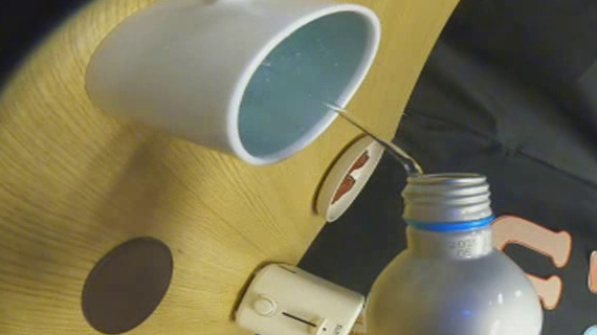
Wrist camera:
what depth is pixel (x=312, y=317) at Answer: approximately 445mm
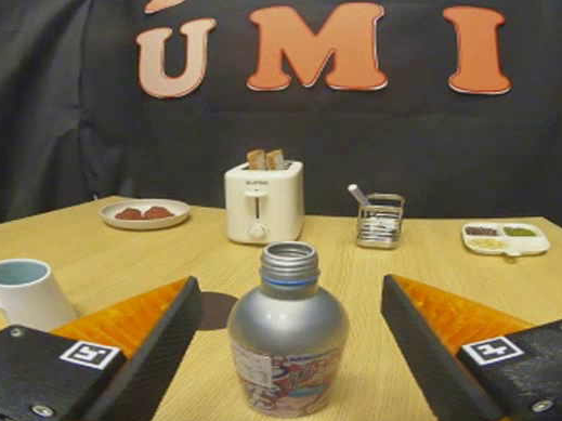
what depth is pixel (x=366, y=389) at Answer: approximately 258mm
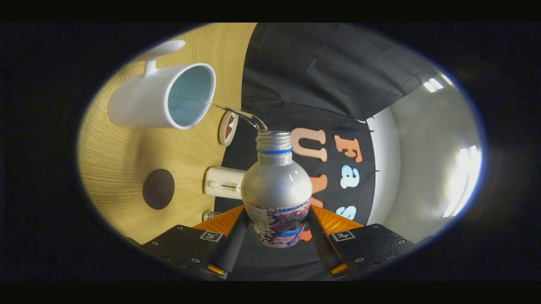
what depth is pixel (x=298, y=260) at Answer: approximately 701mm
